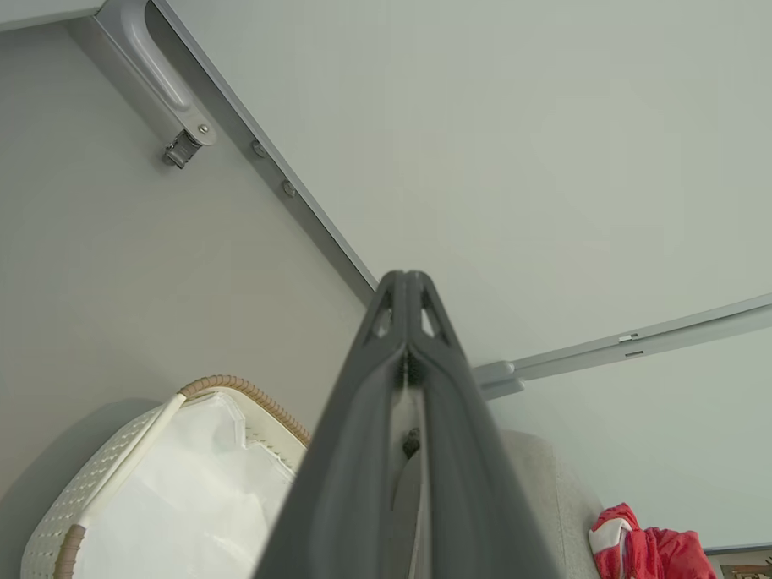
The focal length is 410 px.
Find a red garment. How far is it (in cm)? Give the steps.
Pixel: (654, 552)
Edges: (589, 540), (698, 540)
Span in pixels = 698 − 589 = 109 px
Physical span ≈ 16.2 cm
Distance = focal length × physical span / span in pixels = 410 × 16.2 / 109 = 60.9 cm
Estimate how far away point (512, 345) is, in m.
0.944
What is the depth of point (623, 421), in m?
1.029
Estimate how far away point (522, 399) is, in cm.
104.7
